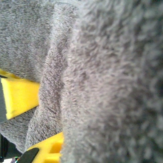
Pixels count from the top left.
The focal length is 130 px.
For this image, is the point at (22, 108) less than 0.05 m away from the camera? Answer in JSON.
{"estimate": false}
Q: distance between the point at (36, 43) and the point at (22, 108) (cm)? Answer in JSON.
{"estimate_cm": 5.9}
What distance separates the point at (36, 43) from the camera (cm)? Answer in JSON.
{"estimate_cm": 12.3}
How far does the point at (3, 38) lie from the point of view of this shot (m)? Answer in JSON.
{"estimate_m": 0.133}
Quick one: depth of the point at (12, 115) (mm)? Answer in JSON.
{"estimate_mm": 113}
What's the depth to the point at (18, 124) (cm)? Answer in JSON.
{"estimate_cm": 12.9}
